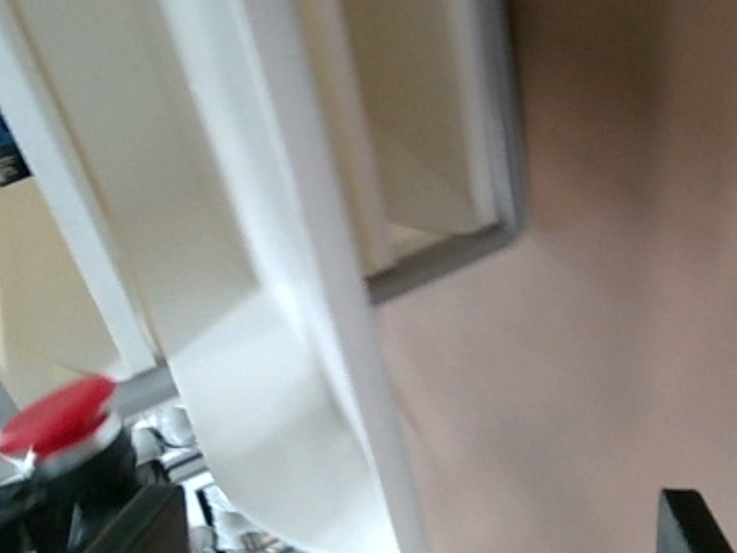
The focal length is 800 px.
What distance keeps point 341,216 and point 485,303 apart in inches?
14.67

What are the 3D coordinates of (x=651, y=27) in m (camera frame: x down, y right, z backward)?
(-0.093, 0.106, -0.283)

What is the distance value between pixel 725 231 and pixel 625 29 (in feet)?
0.289

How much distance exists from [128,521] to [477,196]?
1.087 ft

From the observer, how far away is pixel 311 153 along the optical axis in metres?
0.193

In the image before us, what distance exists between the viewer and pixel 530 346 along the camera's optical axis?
517 millimetres

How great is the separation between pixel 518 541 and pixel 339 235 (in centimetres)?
58.4

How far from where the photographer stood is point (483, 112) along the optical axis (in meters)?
0.412

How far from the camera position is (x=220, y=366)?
0.410 meters

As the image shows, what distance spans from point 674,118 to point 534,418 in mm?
311

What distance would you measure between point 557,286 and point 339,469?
0.583ft

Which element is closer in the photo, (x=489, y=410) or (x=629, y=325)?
(x=629, y=325)

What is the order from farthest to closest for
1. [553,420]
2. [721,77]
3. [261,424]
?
[553,420] → [261,424] → [721,77]

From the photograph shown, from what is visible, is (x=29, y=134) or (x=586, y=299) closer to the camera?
(x=29, y=134)

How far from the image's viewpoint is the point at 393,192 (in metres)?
0.491

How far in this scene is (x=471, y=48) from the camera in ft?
1.283

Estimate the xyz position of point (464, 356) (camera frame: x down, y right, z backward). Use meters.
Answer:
(0.066, 0.081, -0.661)

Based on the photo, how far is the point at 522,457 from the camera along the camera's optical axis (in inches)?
24.37

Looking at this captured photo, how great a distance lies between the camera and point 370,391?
9.36 inches

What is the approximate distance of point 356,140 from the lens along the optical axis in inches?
15.52

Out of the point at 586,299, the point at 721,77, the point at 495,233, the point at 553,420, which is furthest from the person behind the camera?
the point at 553,420

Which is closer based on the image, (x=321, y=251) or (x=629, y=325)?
(x=321, y=251)

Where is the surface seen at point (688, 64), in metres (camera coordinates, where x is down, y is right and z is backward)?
(-0.077, 0.116, -0.272)
